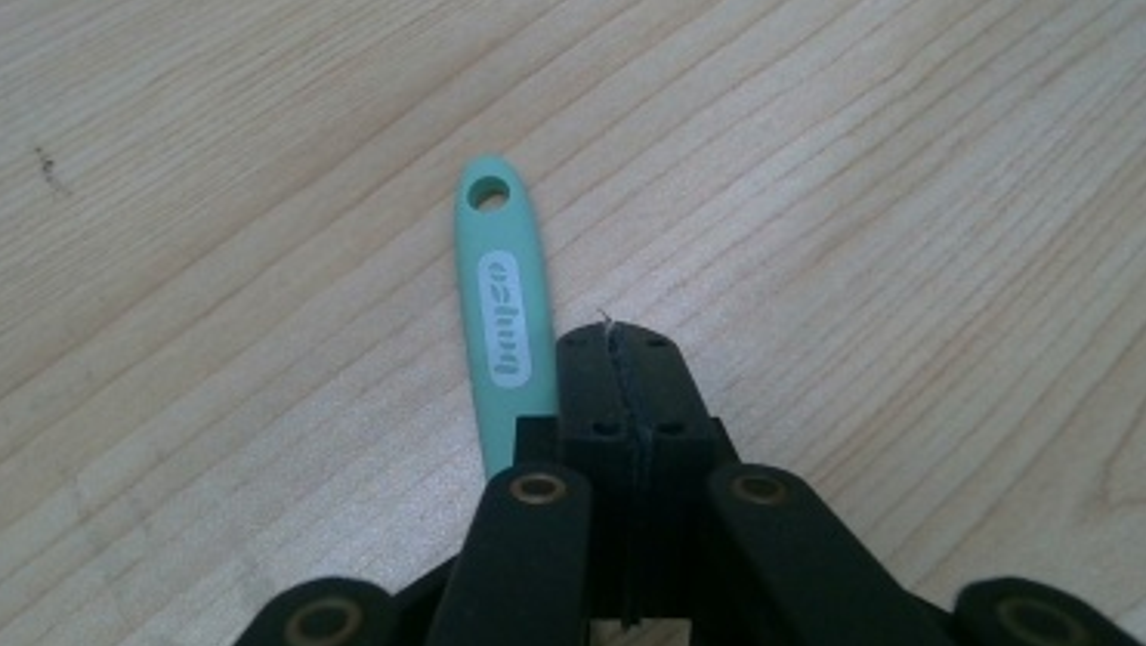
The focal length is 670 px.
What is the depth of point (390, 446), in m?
0.12
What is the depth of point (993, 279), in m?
0.11
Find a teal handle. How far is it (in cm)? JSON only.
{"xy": [498, 236], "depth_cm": 12.0}
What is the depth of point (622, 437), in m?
0.08
